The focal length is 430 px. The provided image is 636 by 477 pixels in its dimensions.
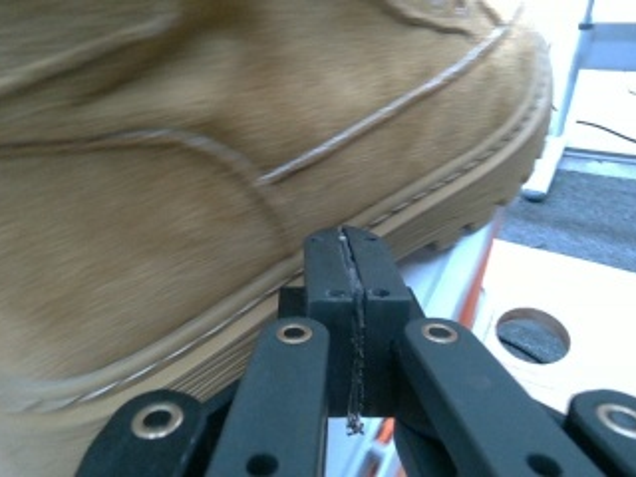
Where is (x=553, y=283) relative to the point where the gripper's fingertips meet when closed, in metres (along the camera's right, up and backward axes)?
(0.186, -0.030, -0.244)

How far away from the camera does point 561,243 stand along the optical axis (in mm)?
1206

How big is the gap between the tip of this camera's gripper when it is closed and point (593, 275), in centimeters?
32.9

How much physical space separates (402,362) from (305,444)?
0.029 metres

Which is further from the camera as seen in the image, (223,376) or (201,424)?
(223,376)

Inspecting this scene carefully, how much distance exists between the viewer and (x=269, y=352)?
6.4 centimetres

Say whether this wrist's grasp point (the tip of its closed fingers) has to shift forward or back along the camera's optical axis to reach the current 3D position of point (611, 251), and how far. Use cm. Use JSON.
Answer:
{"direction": "forward", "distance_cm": 104.5}

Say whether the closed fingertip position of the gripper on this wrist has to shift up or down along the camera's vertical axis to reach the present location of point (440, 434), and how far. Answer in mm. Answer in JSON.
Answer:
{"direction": "down", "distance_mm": 20}

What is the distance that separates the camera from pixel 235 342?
104mm

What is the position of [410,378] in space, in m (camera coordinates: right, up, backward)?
(0.015, -0.022, -0.069)

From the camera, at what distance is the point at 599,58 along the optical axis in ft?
4.361

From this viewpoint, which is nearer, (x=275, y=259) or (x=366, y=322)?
(x=366, y=322)

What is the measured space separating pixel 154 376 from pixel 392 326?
58mm

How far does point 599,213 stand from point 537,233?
195 millimetres

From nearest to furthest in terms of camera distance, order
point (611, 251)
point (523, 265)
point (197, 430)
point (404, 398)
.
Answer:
point (197, 430)
point (404, 398)
point (523, 265)
point (611, 251)

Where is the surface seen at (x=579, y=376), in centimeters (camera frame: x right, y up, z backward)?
(17.7, -9.4, -29.8)

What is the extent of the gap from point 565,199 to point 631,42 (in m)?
0.480

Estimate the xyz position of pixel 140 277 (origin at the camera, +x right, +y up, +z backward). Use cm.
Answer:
(-3.9, -0.9, -9.4)

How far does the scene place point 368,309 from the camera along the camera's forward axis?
0.078 m

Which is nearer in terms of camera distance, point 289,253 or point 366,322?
point 366,322

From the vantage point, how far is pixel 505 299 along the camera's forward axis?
352 millimetres

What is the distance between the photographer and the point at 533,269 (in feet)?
1.213

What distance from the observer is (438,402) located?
0.060 m

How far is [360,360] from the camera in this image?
0.080 meters

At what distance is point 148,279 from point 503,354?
291 mm

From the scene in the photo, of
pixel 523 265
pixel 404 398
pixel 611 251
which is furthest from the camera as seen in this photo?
pixel 611 251
